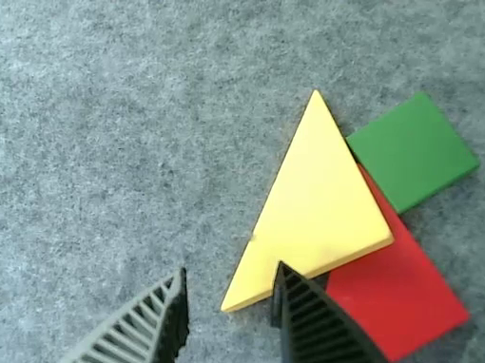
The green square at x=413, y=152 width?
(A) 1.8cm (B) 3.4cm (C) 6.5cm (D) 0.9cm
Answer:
B
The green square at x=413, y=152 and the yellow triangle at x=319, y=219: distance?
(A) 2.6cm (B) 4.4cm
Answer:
B
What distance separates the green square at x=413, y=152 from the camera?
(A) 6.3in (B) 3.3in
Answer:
A
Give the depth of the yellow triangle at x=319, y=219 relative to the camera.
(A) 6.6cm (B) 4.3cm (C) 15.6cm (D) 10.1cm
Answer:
C
